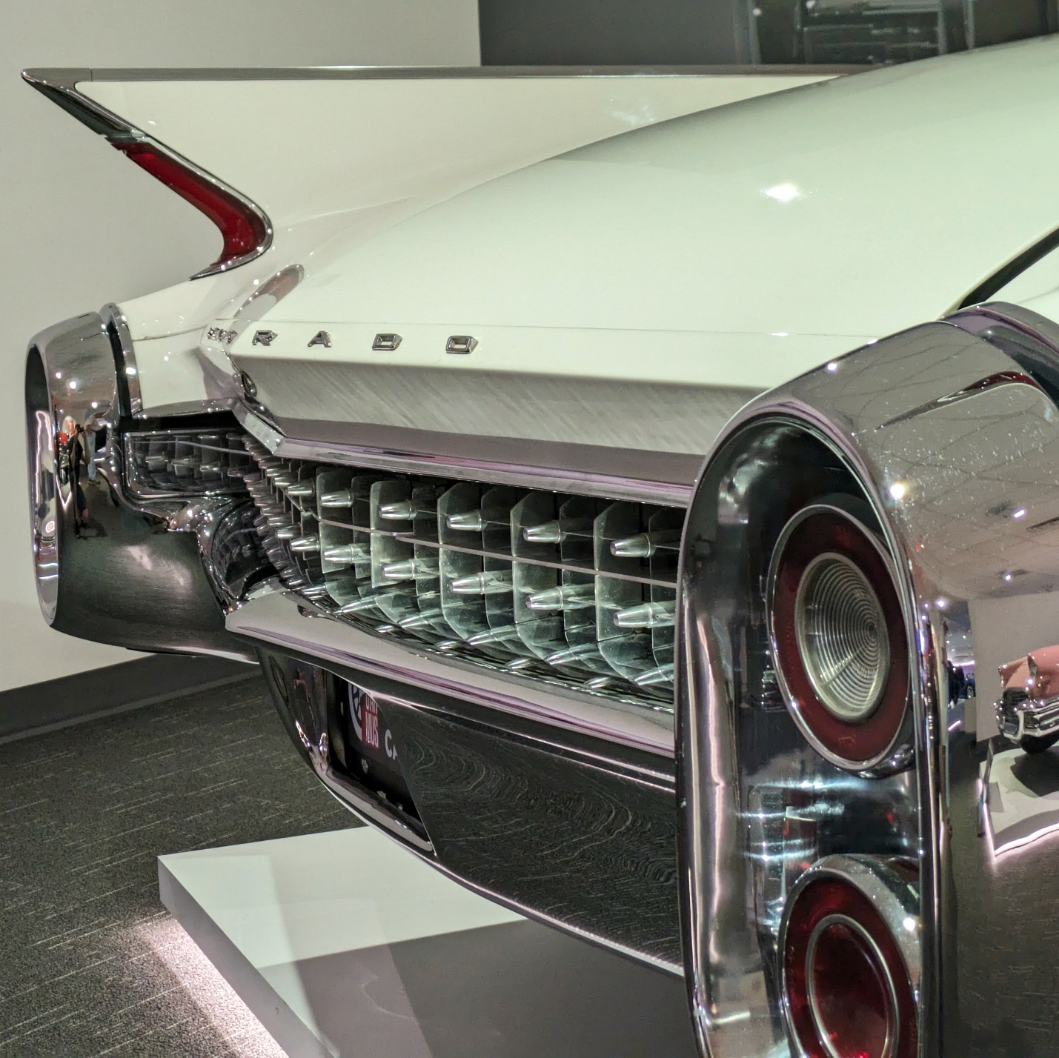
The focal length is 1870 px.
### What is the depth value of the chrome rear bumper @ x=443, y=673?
148.1 centimetres.

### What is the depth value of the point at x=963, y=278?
119.6 centimetres.

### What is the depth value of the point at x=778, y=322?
123.2 centimetres.

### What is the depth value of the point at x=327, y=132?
186.0 centimetres.

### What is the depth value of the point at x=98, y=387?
180.5 centimetres.

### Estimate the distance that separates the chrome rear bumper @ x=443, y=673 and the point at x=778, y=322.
42.3 centimetres.

